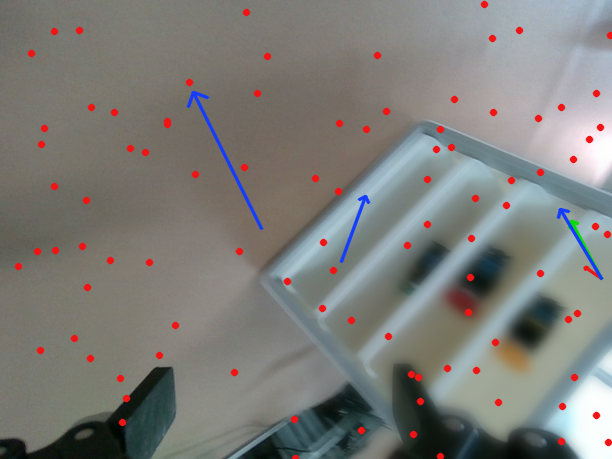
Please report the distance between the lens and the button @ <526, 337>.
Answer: 367 millimeters
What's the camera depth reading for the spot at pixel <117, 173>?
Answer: 274 millimeters
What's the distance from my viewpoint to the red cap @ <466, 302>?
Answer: 390 millimeters
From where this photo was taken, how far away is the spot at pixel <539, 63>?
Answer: 571 millimeters
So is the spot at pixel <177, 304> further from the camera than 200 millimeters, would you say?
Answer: yes
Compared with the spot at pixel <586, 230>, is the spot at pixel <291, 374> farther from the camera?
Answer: yes
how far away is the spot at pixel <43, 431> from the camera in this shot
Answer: 371 millimeters
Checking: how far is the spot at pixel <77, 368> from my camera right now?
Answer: 353 millimeters
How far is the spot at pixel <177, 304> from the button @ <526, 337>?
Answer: 357 millimeters
